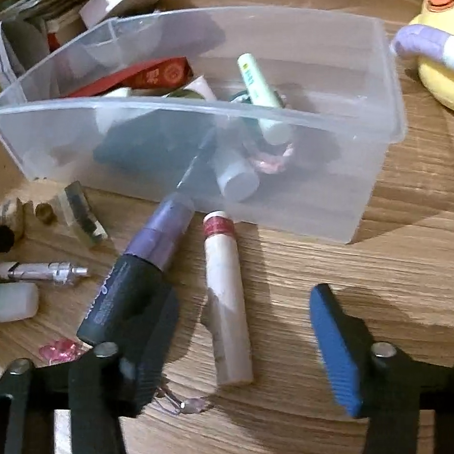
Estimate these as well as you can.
(1) Estimate the camera's range to the white-red tube at column 226, row 308. (Unit: cm)
Solution: 12.1 cm
(2) Given the white-green tube at column 262, row 97 and the purple-black spray bottle at column 145, row 264, return the one closer to the camera.
Solution: the purple-black spray bottle
(3) I'd like to know the width of the white-red tube at column 226, row 308. (Unit: cm)
Solution: 1.5 cm
(4) If you measured straight from the purple-black spray bottle at column 145, row 264 to the pale green bottle at column 0, row 303 with a ruler, what would you get in cm?
Solution: 10.0 cm
